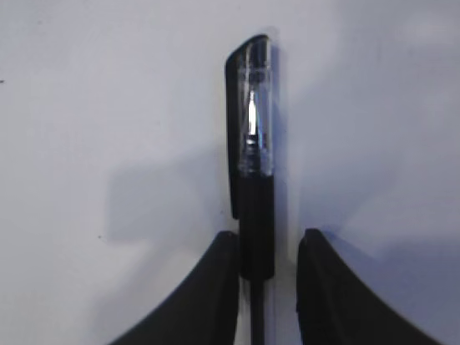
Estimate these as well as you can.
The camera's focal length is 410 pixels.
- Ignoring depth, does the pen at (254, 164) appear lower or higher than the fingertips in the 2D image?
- The pen at (254, 164) is higher in the 2D image.
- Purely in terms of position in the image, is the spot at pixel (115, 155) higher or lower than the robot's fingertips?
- In the image, the spot at pixel (115, 155) appears higher than the robot's fingertips.
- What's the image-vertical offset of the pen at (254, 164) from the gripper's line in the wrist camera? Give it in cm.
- Move 2.3cm up.
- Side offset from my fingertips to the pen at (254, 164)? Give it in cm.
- Roughly 0.3cm to the left for the pen at (254, 164).
